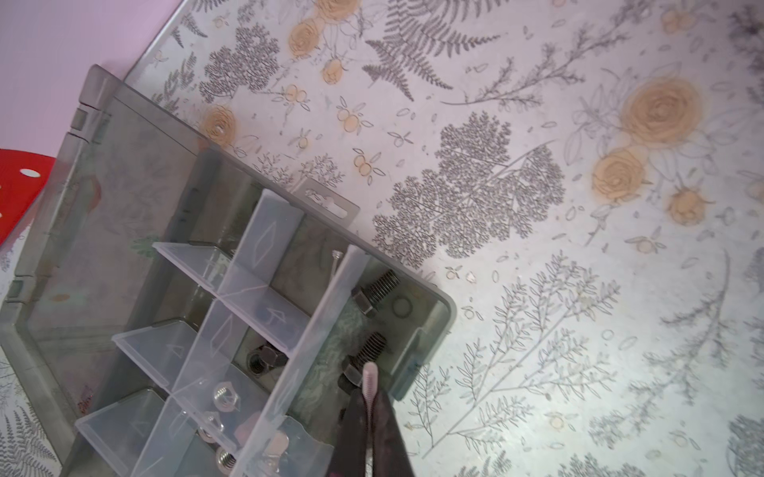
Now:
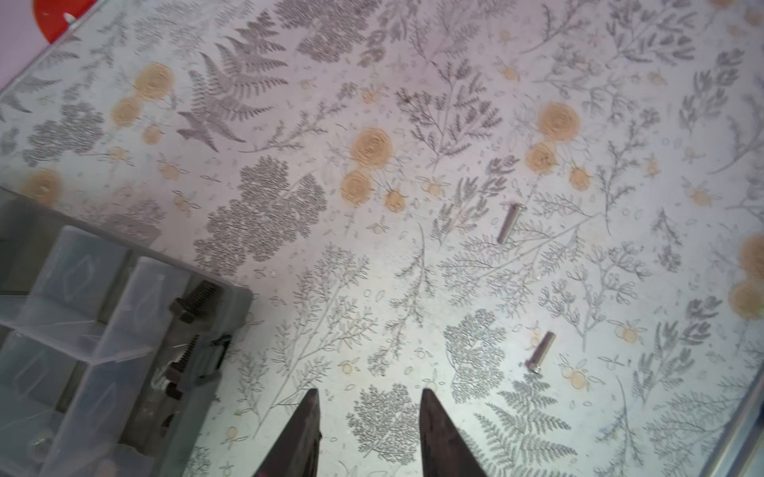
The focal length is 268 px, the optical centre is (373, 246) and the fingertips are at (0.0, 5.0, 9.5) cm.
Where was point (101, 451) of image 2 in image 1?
[277, 423]
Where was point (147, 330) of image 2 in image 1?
[329, 316]
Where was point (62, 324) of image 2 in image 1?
[246, 291]
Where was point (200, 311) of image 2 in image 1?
[380, 305]
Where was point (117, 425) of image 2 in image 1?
[289, 400]
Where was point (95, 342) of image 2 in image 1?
[277, 319]
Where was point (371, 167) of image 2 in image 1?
[653, 146]
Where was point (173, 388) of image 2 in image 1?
[343, 379]
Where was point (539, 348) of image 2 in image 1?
out of view
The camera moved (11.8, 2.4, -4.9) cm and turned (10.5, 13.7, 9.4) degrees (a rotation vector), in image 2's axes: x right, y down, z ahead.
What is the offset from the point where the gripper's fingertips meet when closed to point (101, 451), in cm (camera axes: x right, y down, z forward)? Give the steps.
In image 1: (277, 423)
Lens distortion: small
Corrected for the turn = (277, 423) rotated by (-10.5, -13.7, -9.4) degrees = (217, 560)
Disparity in x = 217 - 101 = 116 px
Pixels from centre = 217 - 373 = -156 px
Depth = (focal length · move right - pixels from centre · move ahead) / disparity = (268 · 11.8 - (-156) · (-4.9)) / 116 = (3162.4 - 764.4) / 116 = 2398 / 116 = 20.7 cm
Right of the camera ≈ -21.1 cm
Down from the camera ≈ 14.9 cm
Offset = (right, down, depth) - fingertips = (-21.1, 14.9, 20.7) - (0.0, 5.0, 9.5) = (-21.1, 9.9, 11.2) cm
Would the fingertips close on that exact spot? no
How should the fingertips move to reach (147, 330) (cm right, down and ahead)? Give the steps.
In image 1: (329, 316)
Lens distortion: small
Corrected for the turn = (329, 316) rotated by (-10.5, -13.7, -9.4) degrees = (272, 392)
Disparity in x = 272 - 147 = 125 px
Pixels from centre = 272 - 373 = -101 px
Depth = (focal length · move right - pixels from centre · move ahead) / disparity = (268 · 11.8 - (-101) · (-4.9)) / 125 = (3162.4 - 494.9) / 125 = 2667.5 / 125 = 21.3 cm
Right of the camera ≈ -17.9 cm
Down from the camera ≈ 6.2 cm
Offset = (right, down, depth) - fingertips = (-17.9, 6.2, 21.3) - (0.0, 5.0, 9.5) = (-17.9, 1.2, 11.8) cm
Would the fingertips close on that exact spot? no
